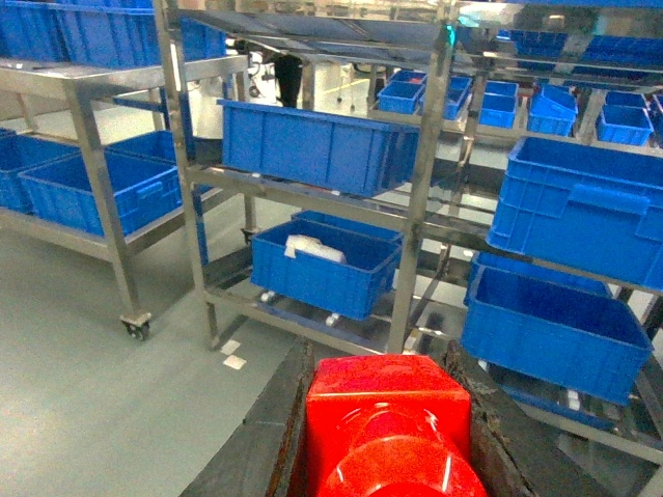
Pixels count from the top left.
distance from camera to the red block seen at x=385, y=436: 0.067m
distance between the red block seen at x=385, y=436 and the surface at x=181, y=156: 1.164m
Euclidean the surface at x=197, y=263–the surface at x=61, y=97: 0.558m
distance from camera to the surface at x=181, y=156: 1.121m
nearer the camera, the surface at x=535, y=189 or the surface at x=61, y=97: The surface at x=535, y=189
